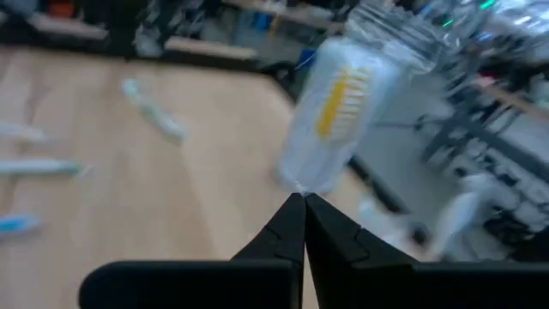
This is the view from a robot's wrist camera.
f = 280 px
Of the orange-bristled toothbrush located at (339, 103) and the point at (536, 118), which is a longer way from the camera? The point at (536, 118)
So how far away from us is the point at (282, 122) in this picture? 60.5 centimeters
Report the depth value at the point at (307, 202). 9.5 centimeters
